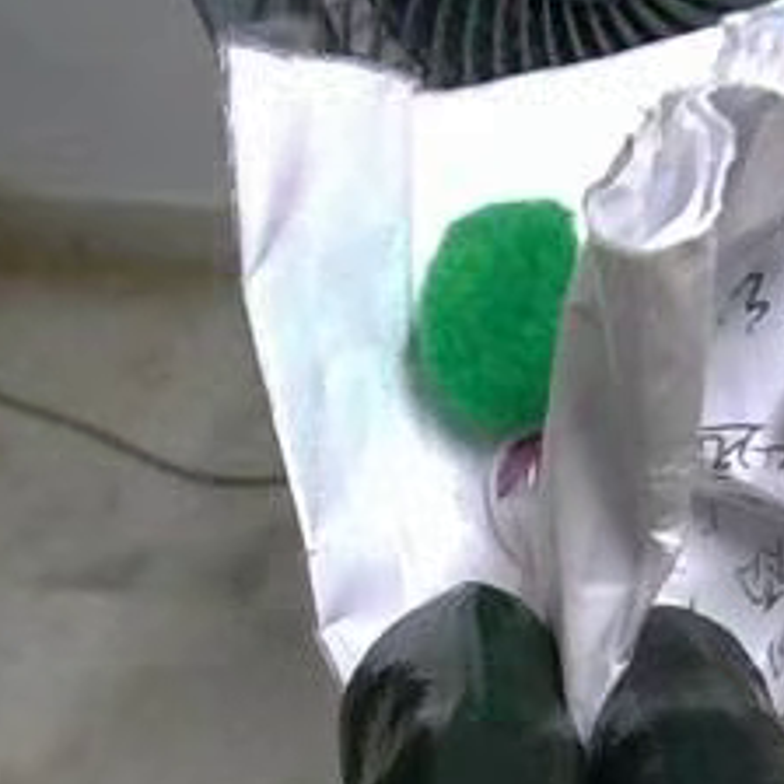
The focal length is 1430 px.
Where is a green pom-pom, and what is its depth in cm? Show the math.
Position in the image: (488, 313)
Endpoints: (468, 428), (510, 204)
Span in pixels = √((510 - 468)² + (428 - 204)²) = 228 px
True span ≈ 2.0 cm
Distance = focal length · true span / span in pixels = 1430 · 2.0 / 228 = 12.5 cm
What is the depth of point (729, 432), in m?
0.113
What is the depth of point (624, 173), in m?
0.095
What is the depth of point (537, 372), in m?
0.117
